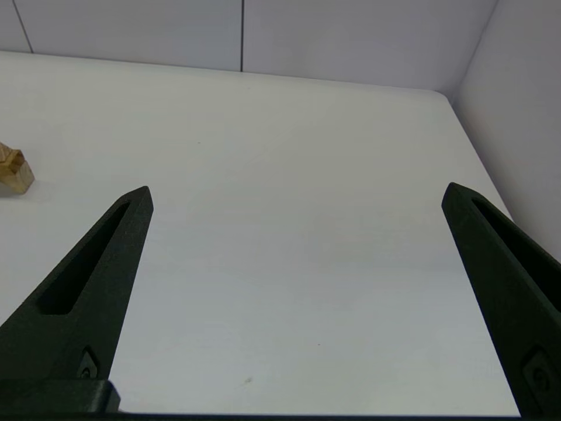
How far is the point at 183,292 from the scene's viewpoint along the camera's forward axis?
1.053ft

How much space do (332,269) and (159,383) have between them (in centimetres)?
17.6

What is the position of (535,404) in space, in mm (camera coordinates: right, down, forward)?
(51, 39, 77)

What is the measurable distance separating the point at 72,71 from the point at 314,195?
451mm

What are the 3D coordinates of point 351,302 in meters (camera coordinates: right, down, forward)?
(0.062, 0.080, 0.333)

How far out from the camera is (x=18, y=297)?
0.30 metres

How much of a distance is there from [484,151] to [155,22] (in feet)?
1.72

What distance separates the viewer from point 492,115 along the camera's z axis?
53.4 cm

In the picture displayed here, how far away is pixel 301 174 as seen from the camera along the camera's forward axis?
44.9 centimetres

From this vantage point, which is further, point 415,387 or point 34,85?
point 34,85

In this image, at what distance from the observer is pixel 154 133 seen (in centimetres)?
48.2

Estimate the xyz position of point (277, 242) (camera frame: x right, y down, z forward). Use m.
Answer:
(-0.004, 0.032, 0.371)

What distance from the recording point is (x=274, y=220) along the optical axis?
1.287 feet

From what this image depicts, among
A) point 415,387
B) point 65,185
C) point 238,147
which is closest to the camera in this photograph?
point 415,387

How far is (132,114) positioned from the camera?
509mm

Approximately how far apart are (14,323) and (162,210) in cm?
32.5

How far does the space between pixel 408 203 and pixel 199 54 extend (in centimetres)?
40.5

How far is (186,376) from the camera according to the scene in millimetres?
272

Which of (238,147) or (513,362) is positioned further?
(238,147)

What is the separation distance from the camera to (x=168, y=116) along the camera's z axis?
0.51m

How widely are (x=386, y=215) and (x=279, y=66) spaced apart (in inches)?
13.01

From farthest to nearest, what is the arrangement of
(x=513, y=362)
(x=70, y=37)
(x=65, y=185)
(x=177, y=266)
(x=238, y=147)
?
(x=70, y=37) → (x=238, y=147) → (x=65, y=185) → (x=177, y=266) → (x=513, y=362)
